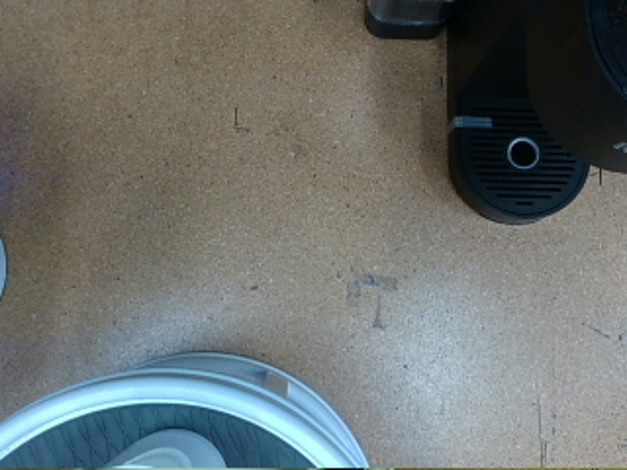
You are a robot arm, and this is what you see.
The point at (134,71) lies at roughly 0.551 m from the camera.
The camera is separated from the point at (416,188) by 0.547 m.
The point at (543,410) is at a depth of 0.525 m.
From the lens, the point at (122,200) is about 0.536 m away.
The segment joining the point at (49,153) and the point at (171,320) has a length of 0.185 m.
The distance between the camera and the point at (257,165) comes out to 0.545 m.
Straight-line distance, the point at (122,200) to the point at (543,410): 0.413 m.
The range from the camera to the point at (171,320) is 0.524 m.
